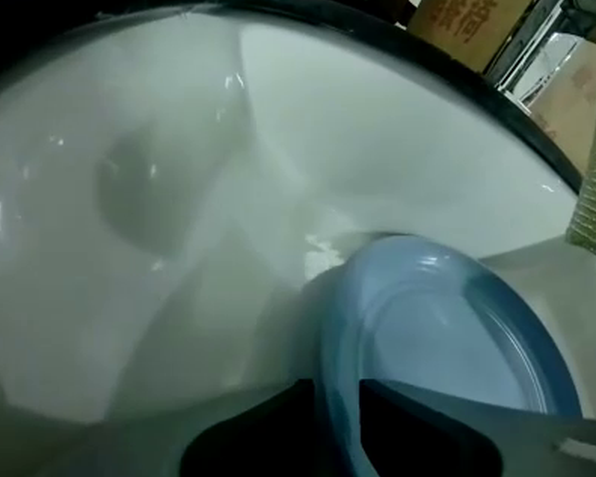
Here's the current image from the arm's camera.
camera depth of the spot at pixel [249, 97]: 5.3 inches
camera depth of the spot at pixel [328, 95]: 5.2 inches
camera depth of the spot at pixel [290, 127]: 5.8 inches
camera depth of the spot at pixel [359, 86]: 5.0 inches
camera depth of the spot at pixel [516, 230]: 6.7 inches
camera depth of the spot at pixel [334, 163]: 6.3 inches
